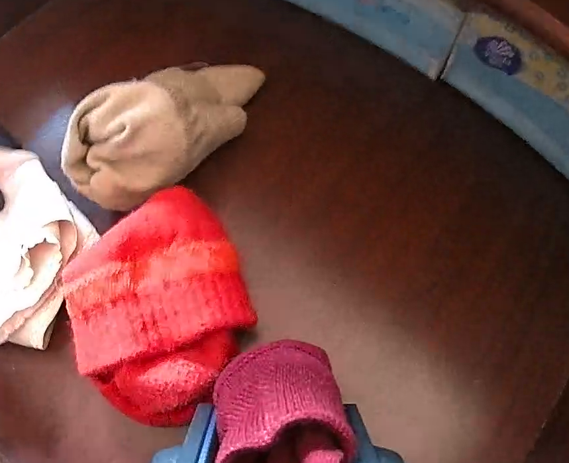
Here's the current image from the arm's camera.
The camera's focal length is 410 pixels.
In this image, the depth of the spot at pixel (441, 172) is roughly 16.2 cm.
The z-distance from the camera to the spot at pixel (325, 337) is 13.1 cm.
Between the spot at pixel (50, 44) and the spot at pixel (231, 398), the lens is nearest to the spot at pixel (231, 398).
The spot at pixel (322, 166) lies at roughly 16.0 cm from the camera.
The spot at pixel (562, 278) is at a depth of 14.3 cm.
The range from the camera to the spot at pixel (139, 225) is 11.4 cm.
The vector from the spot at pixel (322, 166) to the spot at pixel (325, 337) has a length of 6.7 cm.
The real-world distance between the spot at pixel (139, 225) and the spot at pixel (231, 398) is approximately 5.6 cm.
